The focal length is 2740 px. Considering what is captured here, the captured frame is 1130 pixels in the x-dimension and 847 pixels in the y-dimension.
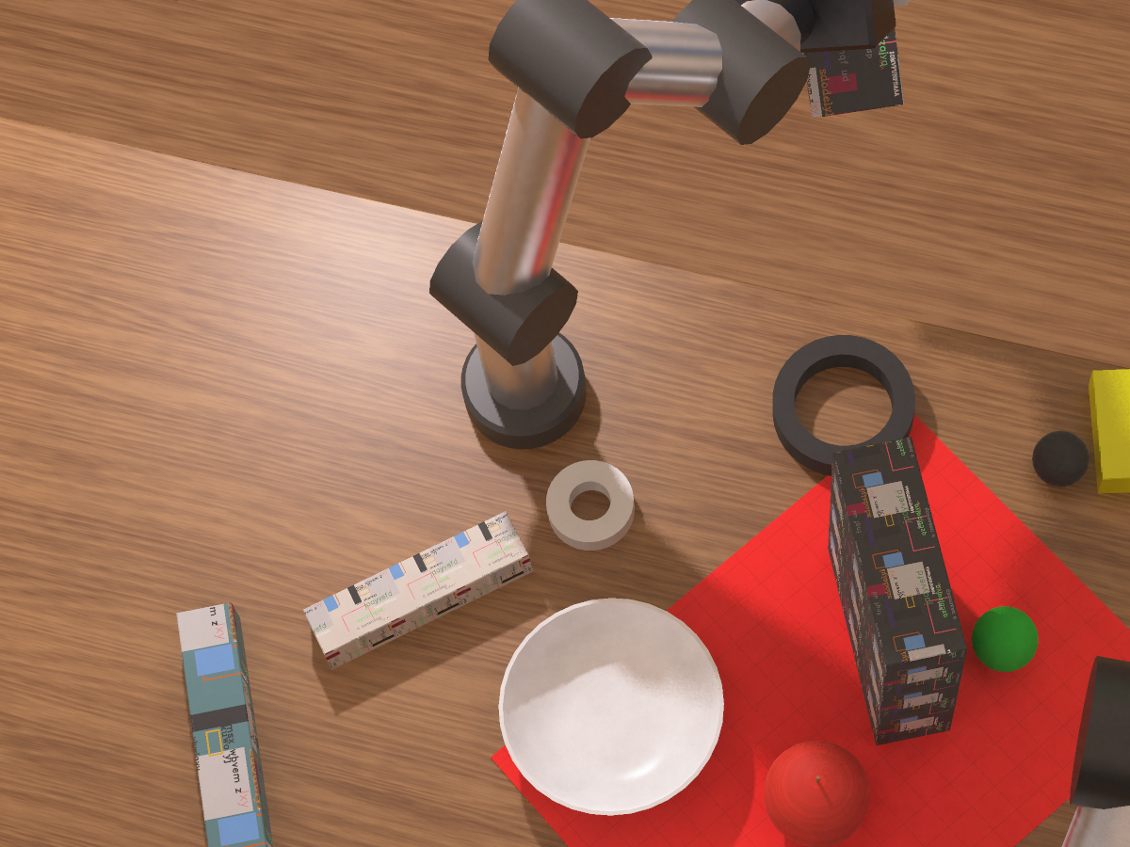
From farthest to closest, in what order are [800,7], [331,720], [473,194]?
[473,194] > [331,720] > [800,7]

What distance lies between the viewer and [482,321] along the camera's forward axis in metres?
1.950

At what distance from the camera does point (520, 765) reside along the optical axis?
6.539 feet

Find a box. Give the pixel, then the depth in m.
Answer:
[418,590], 2.056 m

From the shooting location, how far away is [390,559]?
2108 mm

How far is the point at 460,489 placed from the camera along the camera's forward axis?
83.68 inches

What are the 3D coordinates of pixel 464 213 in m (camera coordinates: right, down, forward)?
(-0.109, -0.228, 2.972)

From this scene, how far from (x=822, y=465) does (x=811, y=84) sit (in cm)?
28.9

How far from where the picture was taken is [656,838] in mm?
2009

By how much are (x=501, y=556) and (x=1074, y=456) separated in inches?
17.18

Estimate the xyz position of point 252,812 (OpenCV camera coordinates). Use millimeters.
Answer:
(-228, 284, 2000)

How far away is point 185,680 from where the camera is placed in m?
2.042

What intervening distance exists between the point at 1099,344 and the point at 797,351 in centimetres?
83.0

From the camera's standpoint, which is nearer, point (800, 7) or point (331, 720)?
point (800, 7)

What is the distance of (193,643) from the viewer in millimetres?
2053

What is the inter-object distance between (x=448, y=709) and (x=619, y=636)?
0.139m

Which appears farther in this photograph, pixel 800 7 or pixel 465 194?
pixel 465 194

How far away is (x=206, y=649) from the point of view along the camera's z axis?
2.050 meters
